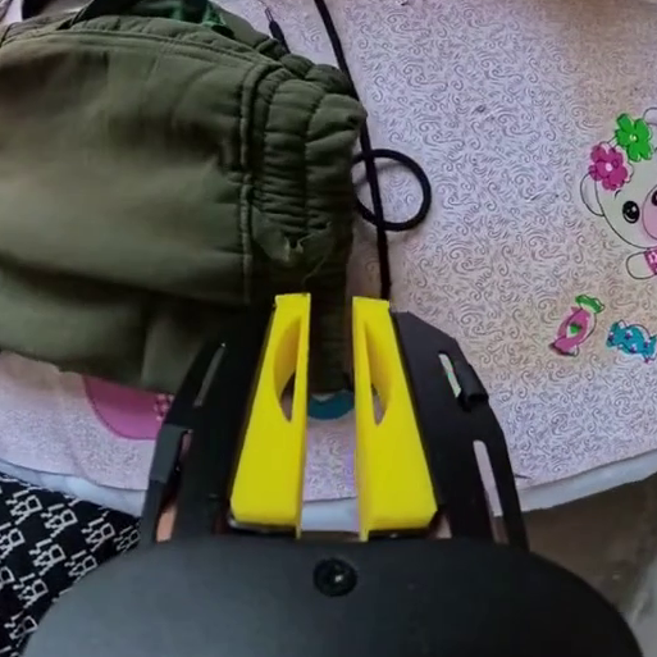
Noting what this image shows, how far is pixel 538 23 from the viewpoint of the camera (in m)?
0.192

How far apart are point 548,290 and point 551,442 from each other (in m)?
0.127

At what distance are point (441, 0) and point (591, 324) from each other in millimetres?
285

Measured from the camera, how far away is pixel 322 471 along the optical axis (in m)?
0.306

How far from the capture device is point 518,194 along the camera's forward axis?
0.232 m

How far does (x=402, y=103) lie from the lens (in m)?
0.228

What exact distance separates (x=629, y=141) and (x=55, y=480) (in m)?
0.762

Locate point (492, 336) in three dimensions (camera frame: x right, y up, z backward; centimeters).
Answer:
(12.3, -0.7, -25.4)

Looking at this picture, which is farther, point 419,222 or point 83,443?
point 83,443

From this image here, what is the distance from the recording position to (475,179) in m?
0.234

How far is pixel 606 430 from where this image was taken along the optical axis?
0.822 feet

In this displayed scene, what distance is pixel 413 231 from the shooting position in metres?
0.248

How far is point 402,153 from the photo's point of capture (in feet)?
0.777

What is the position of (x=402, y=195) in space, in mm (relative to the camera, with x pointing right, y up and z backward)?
(54, 95, -243)

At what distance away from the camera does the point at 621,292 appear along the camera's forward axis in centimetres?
23.2

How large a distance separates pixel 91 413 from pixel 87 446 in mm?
54

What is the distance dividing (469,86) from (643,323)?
0.239 metres

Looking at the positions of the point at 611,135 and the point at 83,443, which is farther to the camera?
the point at 83,443

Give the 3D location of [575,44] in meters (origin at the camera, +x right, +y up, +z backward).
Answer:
(0.204, 0.225, -0.191)

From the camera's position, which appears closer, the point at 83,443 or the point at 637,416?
the point at 637,416

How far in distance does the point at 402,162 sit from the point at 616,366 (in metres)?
0.242
